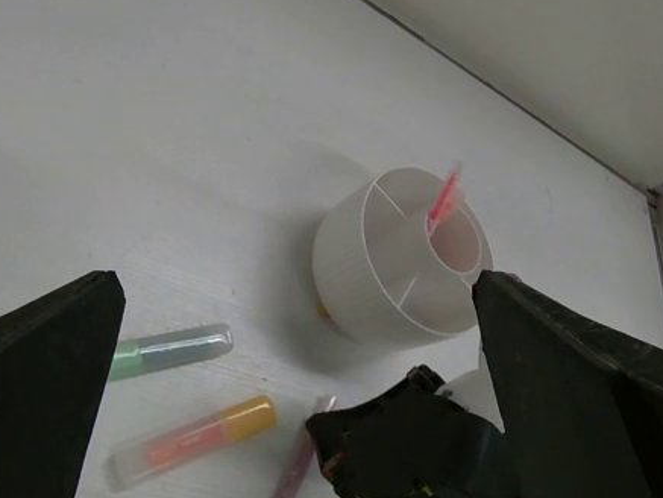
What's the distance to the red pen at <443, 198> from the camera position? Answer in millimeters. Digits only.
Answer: 461
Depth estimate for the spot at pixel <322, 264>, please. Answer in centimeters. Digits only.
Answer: 49.3
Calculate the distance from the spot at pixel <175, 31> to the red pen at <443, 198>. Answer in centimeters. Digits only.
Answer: 28.7
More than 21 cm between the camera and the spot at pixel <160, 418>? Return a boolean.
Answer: true
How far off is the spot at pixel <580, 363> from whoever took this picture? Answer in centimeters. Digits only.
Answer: 9.4
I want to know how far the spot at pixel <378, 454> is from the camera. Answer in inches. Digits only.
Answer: 11.2
